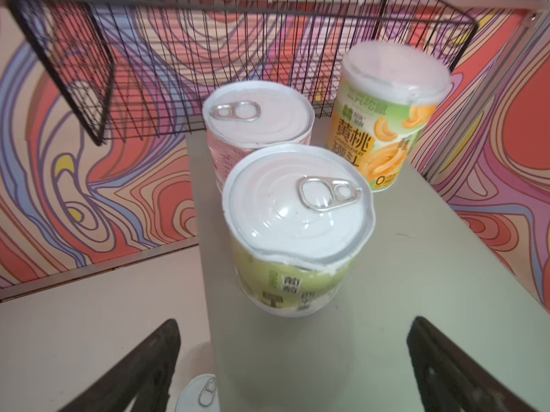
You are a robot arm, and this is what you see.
**How far off is the spot at pixel x=43, y=315 from whoever took this picture in mm? Just the number.**
470

**Are the camera and the worktop at x=424, y=285 separated by more than 73 mm?**
yes

**Tell me the distance from the camera to the green can at x=295, y=228. Give it in mm. Just the number.**
105

**ok so the spot at pixel x=165, y=282 and the spot at pixel x=436, y=270, which one is further away from the camera in this shot**
spot at pixel x=165, y=282

